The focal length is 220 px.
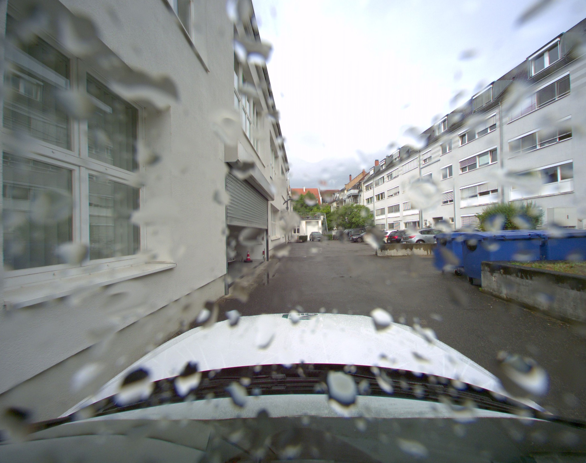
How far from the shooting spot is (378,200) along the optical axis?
45.5 metres

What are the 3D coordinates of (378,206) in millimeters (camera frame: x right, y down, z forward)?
(16800, -4696, 45077)

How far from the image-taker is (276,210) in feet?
57.5

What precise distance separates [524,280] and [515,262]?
2.54ft

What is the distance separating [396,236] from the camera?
61.1 ft

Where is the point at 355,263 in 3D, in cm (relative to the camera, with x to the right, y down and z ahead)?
(257, 147, 967)

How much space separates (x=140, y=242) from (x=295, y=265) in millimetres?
7035

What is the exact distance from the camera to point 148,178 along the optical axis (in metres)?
3.24

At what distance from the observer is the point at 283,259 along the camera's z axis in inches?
468

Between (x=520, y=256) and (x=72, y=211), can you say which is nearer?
(x=72, y=211)

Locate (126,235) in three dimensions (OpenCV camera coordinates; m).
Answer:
(-2.49, 0.07, 3.20)

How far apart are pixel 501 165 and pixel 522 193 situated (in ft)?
10.2

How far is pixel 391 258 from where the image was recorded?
437 inches

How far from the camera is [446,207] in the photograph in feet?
88.0

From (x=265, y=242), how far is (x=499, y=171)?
2292 cm

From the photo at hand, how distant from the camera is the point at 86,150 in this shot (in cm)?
236

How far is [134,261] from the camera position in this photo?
3.01m

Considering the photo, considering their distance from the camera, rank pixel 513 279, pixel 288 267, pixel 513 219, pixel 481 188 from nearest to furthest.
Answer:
pixel 513 279
pixel 288 267
pixel 513 219
pixel 481 188

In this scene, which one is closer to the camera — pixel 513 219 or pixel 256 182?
pixel 256 182

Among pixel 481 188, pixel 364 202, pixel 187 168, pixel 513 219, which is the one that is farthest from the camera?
pixel 364 202

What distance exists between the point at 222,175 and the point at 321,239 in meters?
29.5

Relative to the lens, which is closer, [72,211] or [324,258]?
[72,211]

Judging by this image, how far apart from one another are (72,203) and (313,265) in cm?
815
